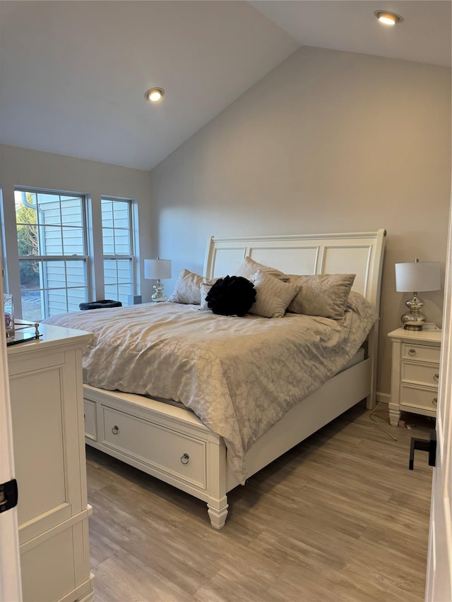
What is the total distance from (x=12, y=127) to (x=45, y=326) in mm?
2956

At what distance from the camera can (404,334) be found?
312 centimetres

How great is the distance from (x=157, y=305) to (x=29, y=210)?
5.48 ft

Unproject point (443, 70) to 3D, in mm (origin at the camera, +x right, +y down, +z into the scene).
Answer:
(1625, -1728, 3164)

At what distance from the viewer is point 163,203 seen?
5.27m

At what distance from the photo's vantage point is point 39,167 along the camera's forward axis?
4.17 meters

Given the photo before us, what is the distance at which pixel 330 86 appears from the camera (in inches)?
148

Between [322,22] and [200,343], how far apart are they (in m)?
2.61

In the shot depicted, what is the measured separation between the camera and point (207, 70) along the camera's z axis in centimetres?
391

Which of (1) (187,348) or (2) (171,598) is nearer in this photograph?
(2) (171,598)

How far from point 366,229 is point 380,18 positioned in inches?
61.7

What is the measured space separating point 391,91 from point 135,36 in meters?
2.09

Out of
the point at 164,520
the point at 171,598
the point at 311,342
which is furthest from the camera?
the point at 311,342

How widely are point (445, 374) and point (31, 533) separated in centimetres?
129

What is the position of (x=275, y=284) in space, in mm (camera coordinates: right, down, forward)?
(378, -131, 3256)

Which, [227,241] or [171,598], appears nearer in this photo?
[171,598]

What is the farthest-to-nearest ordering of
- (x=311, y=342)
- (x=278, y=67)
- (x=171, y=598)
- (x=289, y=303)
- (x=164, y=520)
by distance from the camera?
(x=278, y=67), (x=289, y=303), (x=311, y=342), (x=164, y=520), (x=171, y=598)

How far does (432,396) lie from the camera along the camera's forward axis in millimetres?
3031

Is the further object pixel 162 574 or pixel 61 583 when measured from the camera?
pixel 162 574

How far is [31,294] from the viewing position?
4285 millimetres

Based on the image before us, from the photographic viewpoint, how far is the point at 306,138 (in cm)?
397

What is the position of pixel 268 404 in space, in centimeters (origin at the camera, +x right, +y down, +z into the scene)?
(23, 54, 223)

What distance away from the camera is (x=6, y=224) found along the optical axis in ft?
12.8
